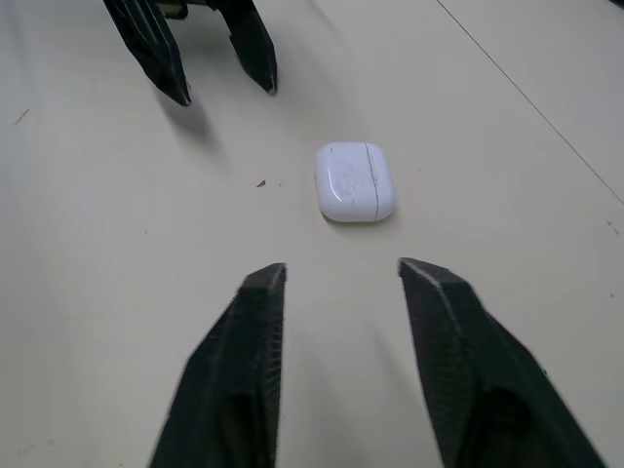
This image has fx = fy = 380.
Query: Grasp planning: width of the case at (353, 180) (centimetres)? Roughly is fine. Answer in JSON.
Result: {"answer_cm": 4}
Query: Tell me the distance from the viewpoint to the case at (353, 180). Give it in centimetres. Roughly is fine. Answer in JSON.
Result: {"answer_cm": 21}
